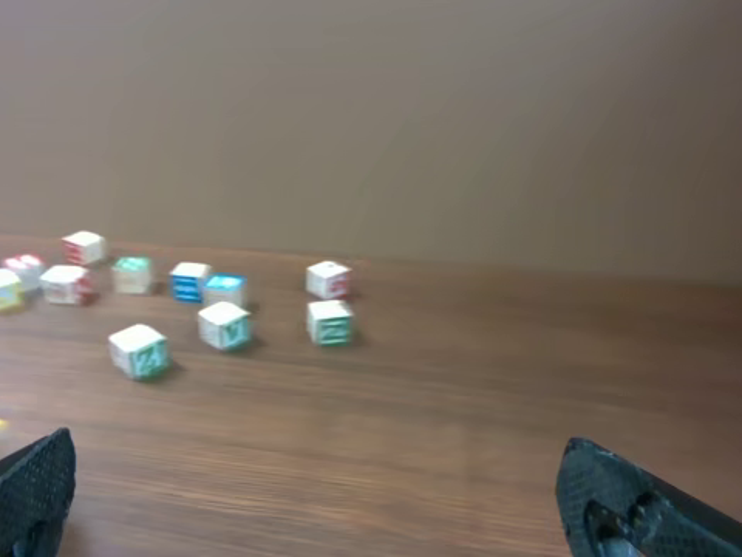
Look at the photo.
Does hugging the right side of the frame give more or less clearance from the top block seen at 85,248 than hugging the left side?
More
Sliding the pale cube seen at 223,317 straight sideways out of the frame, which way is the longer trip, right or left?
Right
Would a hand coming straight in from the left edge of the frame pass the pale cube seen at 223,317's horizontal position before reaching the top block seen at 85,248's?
No
